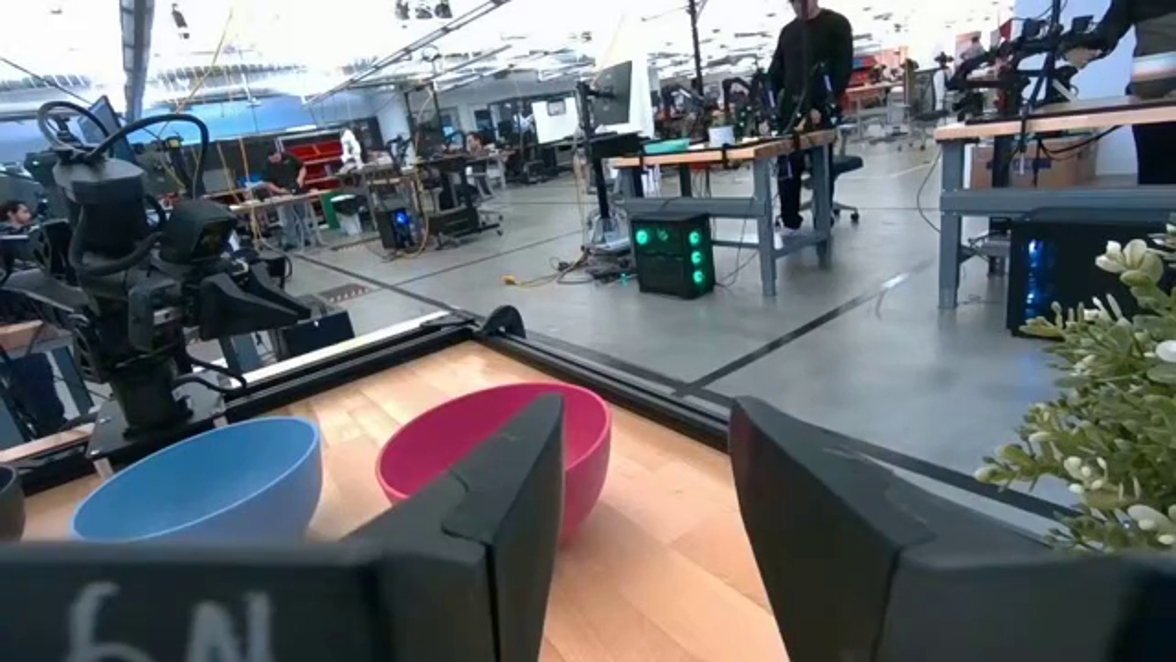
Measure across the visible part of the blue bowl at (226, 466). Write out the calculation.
Real size ≈ 14.8 cm
Opposite edges: (113, 479), (320, 479)
Size in pixels = 320 − 113 = 207 px
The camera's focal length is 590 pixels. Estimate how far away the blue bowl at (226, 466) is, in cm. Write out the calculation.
Distance = focal length × real size ÷ size in pixels = 590 × 14.8 ÷ 207 = 42.2 cm
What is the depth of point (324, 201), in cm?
515.6
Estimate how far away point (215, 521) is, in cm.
34.8
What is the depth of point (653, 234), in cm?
373.6
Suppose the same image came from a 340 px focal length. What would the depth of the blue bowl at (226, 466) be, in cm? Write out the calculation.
Distance = focal length × real size ÷ size in pixels = 340 × 14.8 ÷ 207 = 24.3 cm
